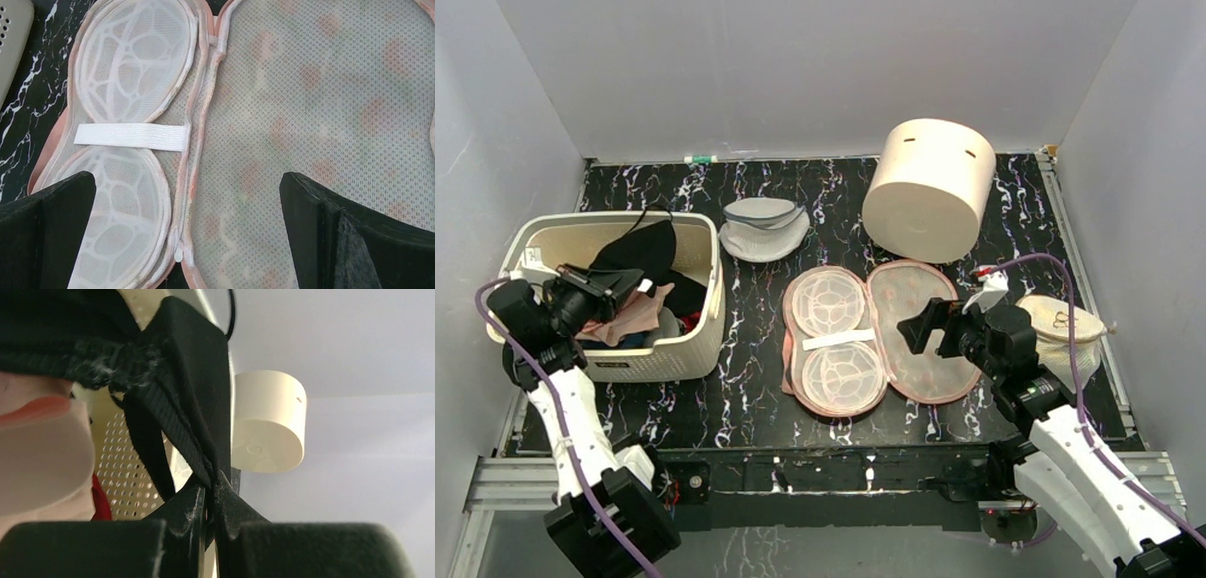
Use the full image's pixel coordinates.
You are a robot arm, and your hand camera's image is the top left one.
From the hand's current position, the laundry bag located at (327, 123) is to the right.
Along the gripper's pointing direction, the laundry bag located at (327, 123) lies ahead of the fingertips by 3.2 inches.
